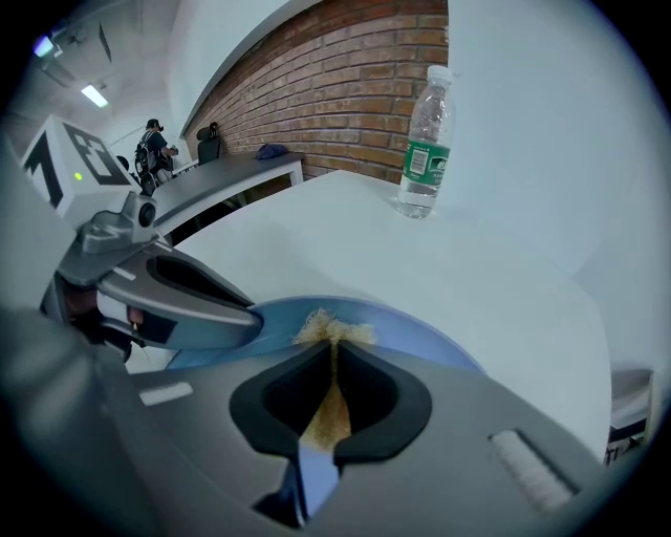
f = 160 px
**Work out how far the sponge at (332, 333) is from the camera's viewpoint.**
11.8 centimetres

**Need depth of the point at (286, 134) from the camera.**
69.6 centimetres

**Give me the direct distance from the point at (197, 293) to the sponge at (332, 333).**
10.0 centimetres

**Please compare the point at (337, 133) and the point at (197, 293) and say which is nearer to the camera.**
The point at (197, 293)

